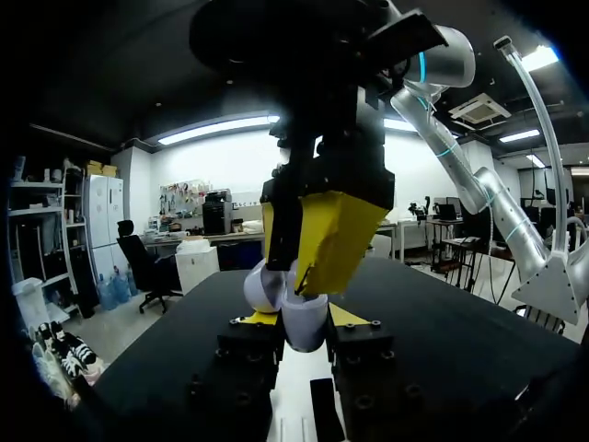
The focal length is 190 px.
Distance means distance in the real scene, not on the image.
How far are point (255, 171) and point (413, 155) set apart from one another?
3.03 m

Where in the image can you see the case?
[296, 318]

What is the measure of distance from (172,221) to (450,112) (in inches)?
226.08

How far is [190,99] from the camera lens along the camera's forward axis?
7.315 feet

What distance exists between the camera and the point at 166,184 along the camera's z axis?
288.8cm

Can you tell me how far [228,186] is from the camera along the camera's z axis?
9.888 ft

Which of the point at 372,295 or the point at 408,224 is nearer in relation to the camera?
the point at 372,295

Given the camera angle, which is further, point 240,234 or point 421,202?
point 421,202

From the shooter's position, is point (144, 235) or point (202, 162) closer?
point (144, 235)

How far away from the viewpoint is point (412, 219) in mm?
2770

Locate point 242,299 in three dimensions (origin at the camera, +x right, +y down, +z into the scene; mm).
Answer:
(-160, 166, 436)

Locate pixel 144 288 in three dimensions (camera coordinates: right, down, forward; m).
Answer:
(-1.891, 0.657, 1.587)

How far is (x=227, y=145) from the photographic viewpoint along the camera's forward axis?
9.801ft

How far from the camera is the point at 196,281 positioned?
194.8 cm

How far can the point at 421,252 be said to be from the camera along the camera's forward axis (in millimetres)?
3334

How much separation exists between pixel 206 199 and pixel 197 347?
2806 millimetres

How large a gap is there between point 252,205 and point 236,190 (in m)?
0.41

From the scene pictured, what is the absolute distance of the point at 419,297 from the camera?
1.194 feet
